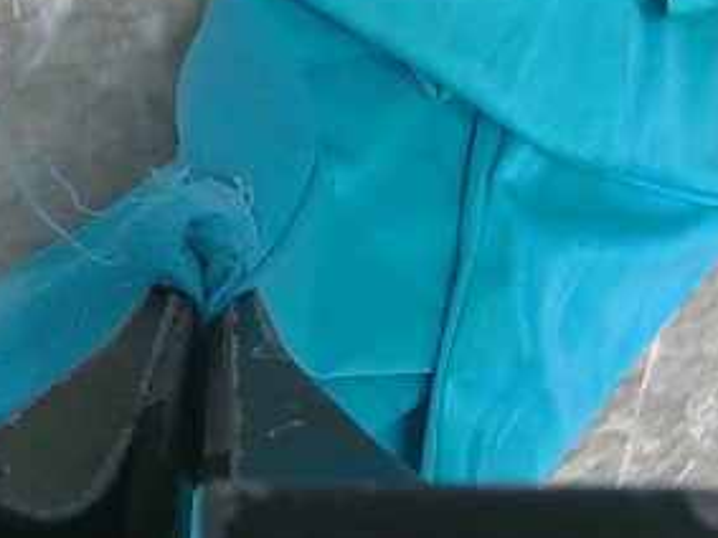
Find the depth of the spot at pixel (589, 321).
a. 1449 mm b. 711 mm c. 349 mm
c. 349 mm
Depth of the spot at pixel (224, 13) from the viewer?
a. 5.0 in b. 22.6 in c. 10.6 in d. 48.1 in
c. 10.6 in
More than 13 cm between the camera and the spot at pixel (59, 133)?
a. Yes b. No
a. Yes
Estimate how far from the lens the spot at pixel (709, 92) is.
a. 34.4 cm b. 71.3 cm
a. 34.4 cm
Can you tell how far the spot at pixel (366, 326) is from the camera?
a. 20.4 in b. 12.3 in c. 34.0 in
b. 12.3 in
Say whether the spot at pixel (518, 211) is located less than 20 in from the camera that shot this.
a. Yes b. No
a. Yes
